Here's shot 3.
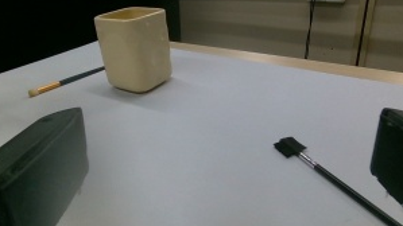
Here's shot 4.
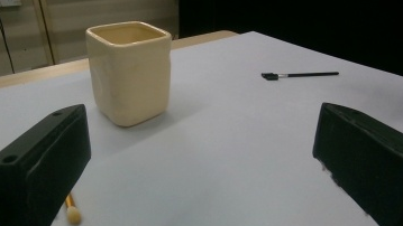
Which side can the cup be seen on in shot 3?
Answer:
left
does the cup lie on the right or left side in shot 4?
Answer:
left
